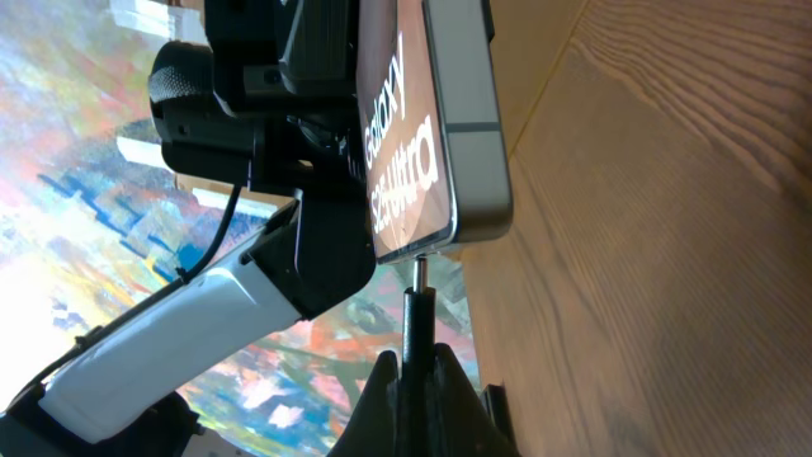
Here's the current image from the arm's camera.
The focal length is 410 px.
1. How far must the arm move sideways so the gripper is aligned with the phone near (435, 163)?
right: 0.5 cm
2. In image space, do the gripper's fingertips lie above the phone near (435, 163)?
no
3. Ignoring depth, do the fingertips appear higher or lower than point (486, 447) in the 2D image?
higher
